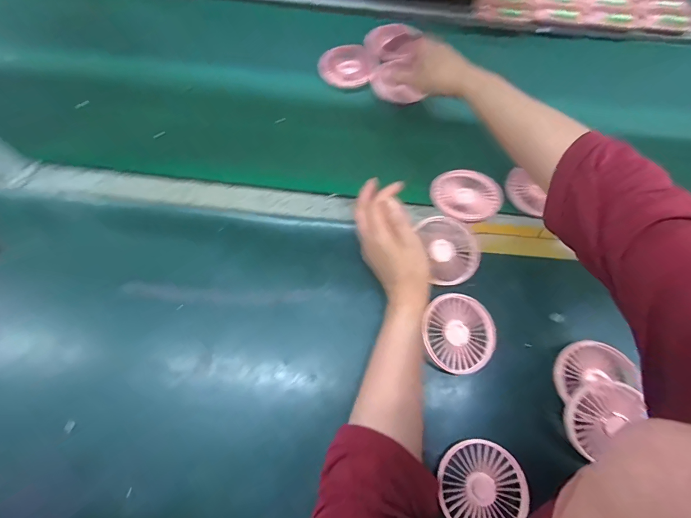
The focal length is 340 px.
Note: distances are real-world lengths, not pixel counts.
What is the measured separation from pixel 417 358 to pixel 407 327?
0.035 metres

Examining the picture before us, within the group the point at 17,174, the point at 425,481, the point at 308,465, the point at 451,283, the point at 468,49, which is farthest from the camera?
the point at 468,49

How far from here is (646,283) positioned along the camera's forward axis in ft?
0.874

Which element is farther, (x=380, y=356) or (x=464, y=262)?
(x=464, y=262)

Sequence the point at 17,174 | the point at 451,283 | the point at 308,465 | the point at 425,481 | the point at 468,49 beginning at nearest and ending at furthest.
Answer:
the point at 425,481, the point at 308,465, the point at 451,283, the point at 17,174, the point at 468,49

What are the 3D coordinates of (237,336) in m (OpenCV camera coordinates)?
(-0.130, 0.093, 0.411)

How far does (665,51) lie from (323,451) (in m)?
0.864

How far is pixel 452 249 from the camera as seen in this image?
0.440 m

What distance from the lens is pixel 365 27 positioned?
0.611 m

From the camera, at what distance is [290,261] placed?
446 mm

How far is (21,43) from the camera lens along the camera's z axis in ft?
1.863

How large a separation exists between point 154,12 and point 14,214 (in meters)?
0.447

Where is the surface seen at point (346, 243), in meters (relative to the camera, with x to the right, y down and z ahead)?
(0.001, -0.021, 0.442)

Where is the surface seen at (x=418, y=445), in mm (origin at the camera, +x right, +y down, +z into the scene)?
(72, 183, 337)

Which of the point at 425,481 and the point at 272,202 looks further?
the point at 272,202

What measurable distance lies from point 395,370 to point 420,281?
9.7 centimetres

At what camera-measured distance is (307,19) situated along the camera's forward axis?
62.5 centimetres

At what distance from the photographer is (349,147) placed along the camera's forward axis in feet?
1.905

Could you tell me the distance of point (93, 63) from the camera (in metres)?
0.593

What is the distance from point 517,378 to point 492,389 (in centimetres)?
3.2

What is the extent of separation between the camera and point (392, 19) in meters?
0.626

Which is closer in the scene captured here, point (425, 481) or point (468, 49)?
point (425, 481)

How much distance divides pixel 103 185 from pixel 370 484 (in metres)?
0.491
